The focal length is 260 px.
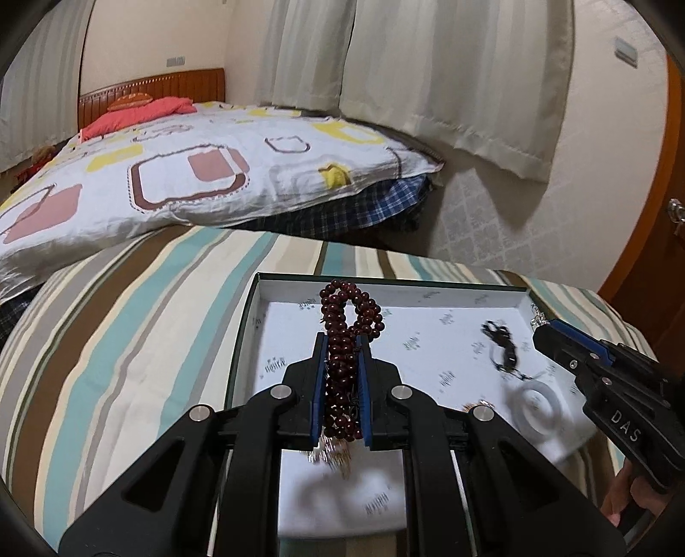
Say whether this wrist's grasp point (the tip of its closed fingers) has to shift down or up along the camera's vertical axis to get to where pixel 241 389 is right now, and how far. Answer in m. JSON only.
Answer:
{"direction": "down", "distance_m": 0.046}

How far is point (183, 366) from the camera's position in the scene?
180mm

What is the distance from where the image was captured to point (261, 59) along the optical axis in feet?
3.750

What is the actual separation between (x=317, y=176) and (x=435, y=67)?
0.532m

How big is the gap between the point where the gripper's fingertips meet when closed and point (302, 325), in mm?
113

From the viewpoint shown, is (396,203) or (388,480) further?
(396,203)

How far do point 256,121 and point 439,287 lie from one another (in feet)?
3.018

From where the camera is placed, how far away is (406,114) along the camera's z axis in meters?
0.740

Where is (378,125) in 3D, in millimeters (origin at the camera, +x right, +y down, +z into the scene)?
(142, -595, 916)

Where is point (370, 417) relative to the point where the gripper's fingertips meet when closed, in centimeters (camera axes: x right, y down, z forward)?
(0.8, 0.7, -6.1)

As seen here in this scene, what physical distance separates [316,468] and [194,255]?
0.281 metres

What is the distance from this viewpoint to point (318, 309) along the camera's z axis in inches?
10.03

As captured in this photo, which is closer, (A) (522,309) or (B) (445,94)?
(A) (522,309)

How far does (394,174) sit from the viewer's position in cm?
71.2

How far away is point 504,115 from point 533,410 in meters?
0.742

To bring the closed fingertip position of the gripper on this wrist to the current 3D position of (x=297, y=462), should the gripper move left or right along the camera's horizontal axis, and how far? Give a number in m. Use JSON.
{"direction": "left", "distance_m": 0.030}

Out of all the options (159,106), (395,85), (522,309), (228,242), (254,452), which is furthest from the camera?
(159,106)

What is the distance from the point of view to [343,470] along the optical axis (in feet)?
0.464

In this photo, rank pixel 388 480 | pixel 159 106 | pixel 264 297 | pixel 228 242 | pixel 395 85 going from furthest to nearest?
pixel 159 106
pixel 395 85
pixel 228 242
pixel 264 297
pixel 388 480

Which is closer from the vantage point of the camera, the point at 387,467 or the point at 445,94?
the point at 387,467

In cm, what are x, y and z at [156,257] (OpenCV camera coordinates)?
(-24.4, -2.5, 28.3)

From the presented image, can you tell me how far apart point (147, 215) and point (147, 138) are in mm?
580

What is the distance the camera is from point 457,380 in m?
0.209

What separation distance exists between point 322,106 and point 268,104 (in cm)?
52.2

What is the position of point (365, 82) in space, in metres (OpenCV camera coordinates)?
(0.089, -0.760, 0.826)

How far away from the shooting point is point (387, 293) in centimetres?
26.1

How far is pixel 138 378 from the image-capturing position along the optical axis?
15.7 centimetres
